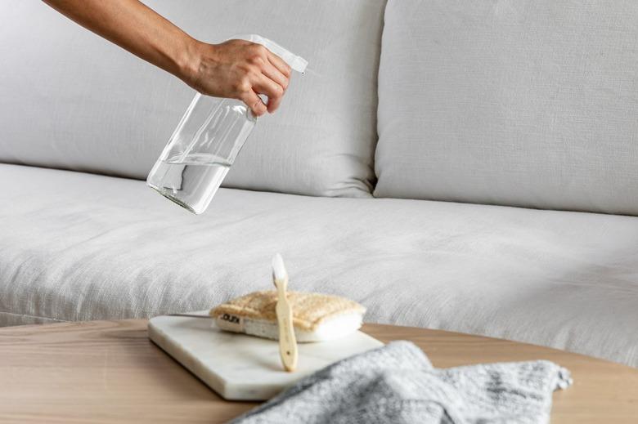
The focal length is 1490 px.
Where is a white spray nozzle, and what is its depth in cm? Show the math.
Location: (276, 50)
Endpoints: (235, 35), (306, 66)
Size in the image = √((306 − 235)² + (66 − 35)²) = 77 px
Actual size ≈ 8.9 cm
Distance = focal length × actual size ÷ size in the image = 1490 × 8.9 ÷ 77 = 172.2 cm
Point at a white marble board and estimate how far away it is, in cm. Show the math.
Location: (244, 355)
Endpoints: (150, 337), (380, 345)
Size in the image = √((380 − 150)² + (345 − 337)²) = 230 px
Actual size ≈ 20.3 cm
Distance = focal length × actual size ÷ size in the image = 1490 × 20.3 ÷ 230 = 131.5 cm
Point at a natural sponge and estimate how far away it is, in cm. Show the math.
Location: (305, 314)
Endpoints: (210, 313), (362, 316)
Size in the image = √((362 − 210)² + (316 − 313)²) = 152 px
Actual size ≈ 13.8 cm
Distance = focal length × actual size ÷ size in the image = 1490 × 13.8 ÷ 152 = 135.3 cm
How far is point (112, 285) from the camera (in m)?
1.87
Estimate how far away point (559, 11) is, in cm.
223.5
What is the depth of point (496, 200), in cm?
228.4
